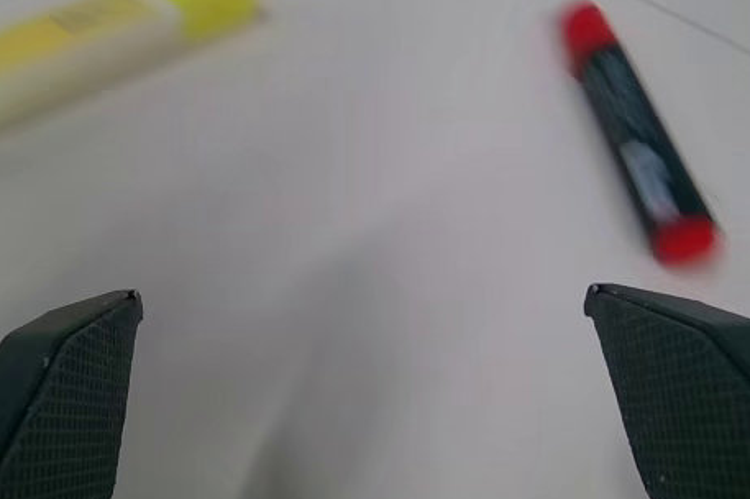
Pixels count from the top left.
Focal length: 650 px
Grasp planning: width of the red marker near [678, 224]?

Approx. 2.0 cm.

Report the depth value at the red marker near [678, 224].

Approx. 19.0 cm.

